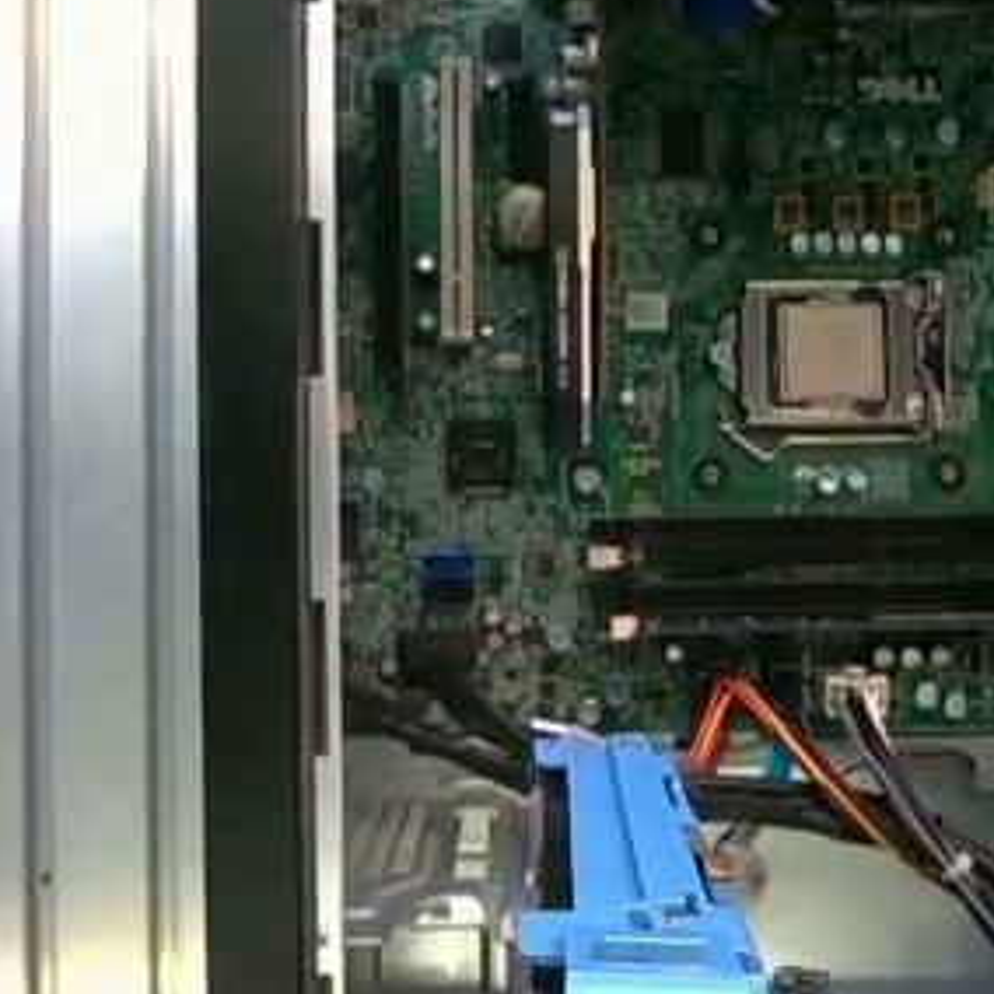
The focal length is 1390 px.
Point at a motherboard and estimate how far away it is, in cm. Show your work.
Location: (726, 302)
Endpoints: (721, 19), (721, 670)
Size in pixels = 670 - 19 = 651 px
Physical size: about 20.3 cm
Depth = focal length * physical size / size in pixels = 1390 * 20.3 / 651 = 43.3 cm
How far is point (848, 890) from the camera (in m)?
0.452
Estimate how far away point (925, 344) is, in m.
0.430
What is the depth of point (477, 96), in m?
0.427
